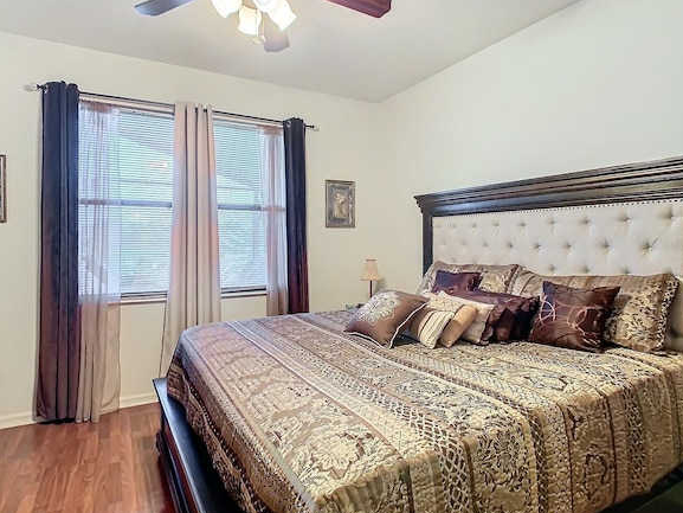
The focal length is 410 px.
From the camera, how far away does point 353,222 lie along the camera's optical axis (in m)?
4.21

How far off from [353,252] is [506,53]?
2.19m

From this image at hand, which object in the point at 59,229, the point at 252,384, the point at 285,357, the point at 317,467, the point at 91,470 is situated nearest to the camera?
the point at 317,467

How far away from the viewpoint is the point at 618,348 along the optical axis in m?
2.04

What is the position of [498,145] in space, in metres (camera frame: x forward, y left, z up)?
(3.05, -1.16, 0.83)

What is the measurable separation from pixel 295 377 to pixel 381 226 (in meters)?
2.89

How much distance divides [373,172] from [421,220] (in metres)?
0.87

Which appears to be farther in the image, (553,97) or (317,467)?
(553,97)

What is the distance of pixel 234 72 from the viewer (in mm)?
3446

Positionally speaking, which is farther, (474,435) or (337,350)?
(337,350)

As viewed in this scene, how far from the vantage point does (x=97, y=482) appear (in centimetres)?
215

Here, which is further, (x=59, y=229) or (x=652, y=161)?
(x=59, y=229)

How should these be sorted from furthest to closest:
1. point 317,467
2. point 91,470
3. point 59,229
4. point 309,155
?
point 309,155 → point 59,229 → point 91,470 → point 317,467

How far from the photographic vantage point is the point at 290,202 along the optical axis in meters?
3.70

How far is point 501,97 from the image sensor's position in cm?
300

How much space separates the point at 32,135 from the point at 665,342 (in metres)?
4.10

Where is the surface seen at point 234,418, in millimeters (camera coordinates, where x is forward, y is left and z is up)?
(1351, 351, -532)

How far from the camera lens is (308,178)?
393 centimetres

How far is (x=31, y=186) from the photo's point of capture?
9.32 feet

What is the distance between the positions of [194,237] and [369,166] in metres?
1.96

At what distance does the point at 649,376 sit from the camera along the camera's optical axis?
5.63 feet

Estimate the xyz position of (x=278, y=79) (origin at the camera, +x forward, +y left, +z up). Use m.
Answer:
(3.61, 0.57, 1.58)

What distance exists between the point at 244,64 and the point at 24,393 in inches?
116
